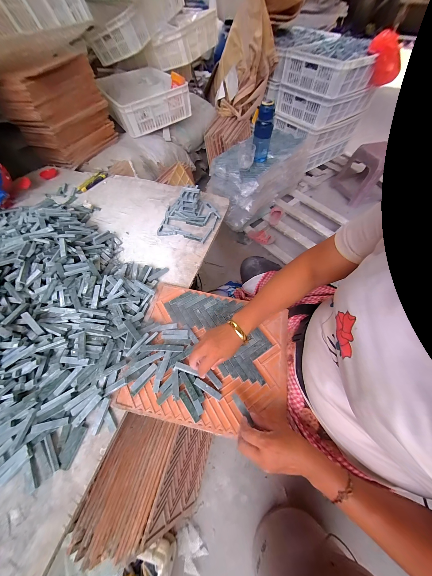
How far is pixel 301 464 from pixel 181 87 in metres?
1.552

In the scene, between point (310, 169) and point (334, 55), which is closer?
point (334, 55)

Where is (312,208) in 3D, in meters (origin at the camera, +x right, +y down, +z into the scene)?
(0.634, -0.527, 1.229)

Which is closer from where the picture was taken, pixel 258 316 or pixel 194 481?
pixel 258 316

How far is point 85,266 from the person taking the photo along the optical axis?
0.479m

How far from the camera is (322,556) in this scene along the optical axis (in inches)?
15.09

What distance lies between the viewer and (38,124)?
69.0cm

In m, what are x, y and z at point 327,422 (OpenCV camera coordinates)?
(0.182, 0.218, 0.303)

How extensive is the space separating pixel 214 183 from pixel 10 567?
1221 millimetres

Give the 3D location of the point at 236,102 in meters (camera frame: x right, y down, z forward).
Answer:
(0.133, -1.231, 1.239)

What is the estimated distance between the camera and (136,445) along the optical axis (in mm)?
471

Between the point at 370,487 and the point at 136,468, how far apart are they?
0.472 m

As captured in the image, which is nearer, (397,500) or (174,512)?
(397,500)

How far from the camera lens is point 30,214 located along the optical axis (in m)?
0.552

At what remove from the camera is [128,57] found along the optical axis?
110.5cm

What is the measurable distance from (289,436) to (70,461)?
379mm

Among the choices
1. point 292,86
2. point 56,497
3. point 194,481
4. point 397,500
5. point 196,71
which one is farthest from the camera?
point 196,71

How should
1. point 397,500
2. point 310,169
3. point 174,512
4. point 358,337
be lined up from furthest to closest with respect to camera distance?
point 310,169, point 174,512, point 397,500, point 358,337

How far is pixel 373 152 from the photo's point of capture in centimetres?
109.6

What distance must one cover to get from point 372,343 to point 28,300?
2.172ft

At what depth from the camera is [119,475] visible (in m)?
0.440

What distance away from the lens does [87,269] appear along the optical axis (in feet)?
1.586

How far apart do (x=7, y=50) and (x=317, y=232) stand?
53.67 inches
